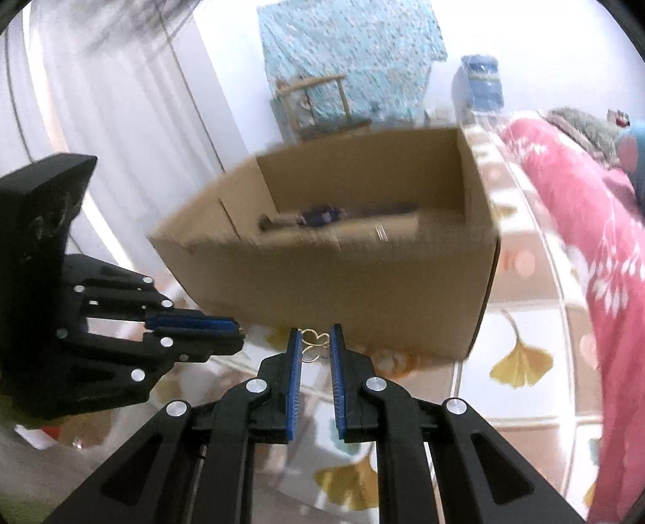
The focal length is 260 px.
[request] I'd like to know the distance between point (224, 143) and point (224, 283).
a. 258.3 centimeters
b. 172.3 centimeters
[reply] b
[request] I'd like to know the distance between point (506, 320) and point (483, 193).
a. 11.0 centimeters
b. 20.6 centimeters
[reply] a
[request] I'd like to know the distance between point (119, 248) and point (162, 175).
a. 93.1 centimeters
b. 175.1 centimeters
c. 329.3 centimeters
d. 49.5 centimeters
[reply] d
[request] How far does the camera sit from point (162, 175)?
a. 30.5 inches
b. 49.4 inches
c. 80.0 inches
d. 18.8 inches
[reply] b
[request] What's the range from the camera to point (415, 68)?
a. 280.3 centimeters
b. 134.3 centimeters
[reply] b
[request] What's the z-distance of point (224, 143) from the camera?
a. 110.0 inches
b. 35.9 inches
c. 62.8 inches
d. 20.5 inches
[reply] c
